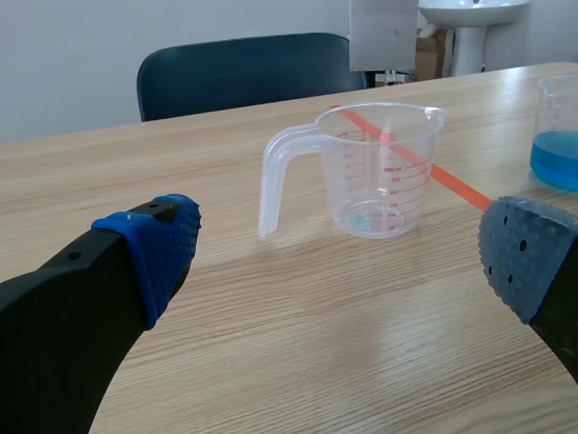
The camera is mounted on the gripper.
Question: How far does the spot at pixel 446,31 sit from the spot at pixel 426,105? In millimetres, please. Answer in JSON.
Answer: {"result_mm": 2164}

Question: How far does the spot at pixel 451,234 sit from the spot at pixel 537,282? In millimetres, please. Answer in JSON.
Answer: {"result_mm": 244}

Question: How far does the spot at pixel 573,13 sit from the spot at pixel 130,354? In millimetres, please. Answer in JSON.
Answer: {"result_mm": 2772}

